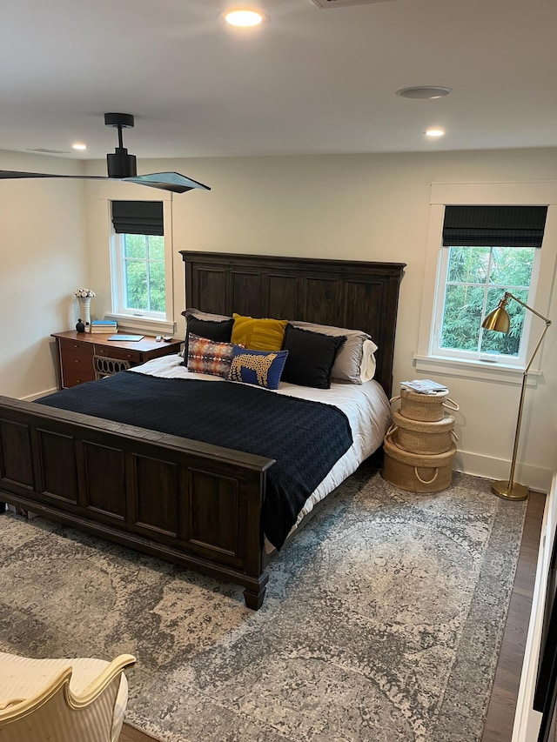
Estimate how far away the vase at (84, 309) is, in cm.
574.6
